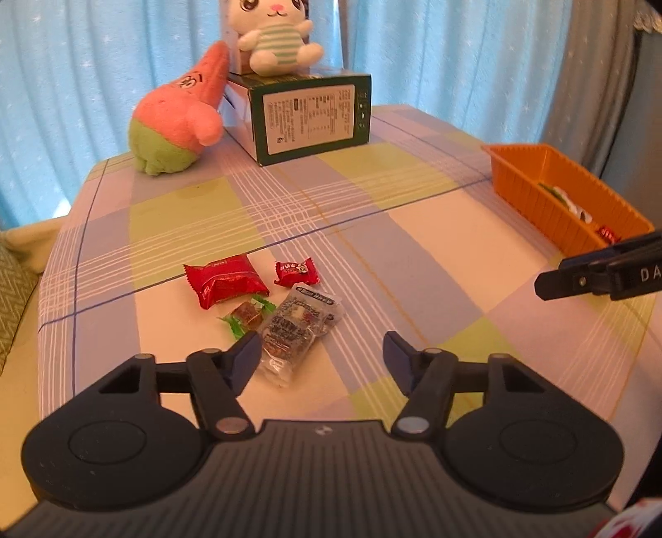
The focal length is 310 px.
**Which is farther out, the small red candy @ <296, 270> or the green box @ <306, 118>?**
green box

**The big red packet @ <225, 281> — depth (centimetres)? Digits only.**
25.1

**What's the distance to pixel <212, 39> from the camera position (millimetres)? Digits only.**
580

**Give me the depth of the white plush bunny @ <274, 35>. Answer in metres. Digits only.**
0.354

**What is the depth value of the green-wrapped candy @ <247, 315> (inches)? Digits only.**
9.4

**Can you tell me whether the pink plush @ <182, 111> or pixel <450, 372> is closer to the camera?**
pixel <450, 372>

